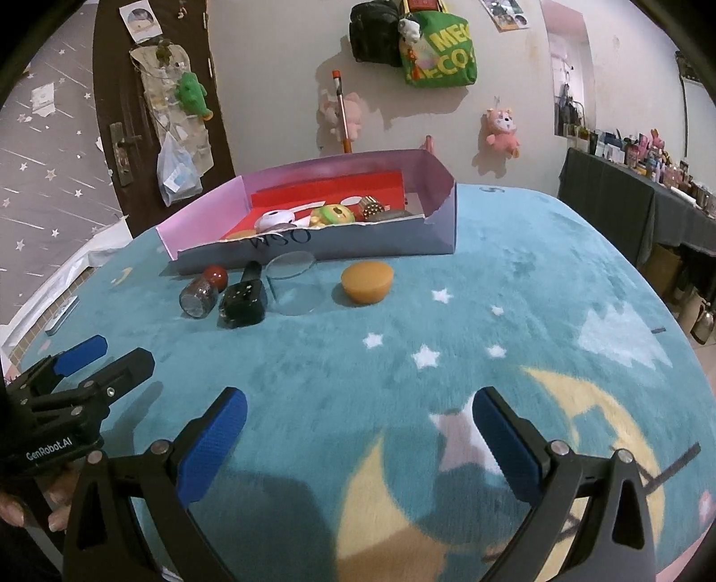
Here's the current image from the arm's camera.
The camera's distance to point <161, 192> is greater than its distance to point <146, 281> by 48.9 cm.
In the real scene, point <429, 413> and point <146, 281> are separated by 38.3 cm, point to point.
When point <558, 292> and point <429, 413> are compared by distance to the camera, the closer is point <429, 413>.
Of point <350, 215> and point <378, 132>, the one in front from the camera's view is point <350, 215>.
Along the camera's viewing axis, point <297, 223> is 29.3 cm out.
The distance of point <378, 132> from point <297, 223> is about 111.7 cm.
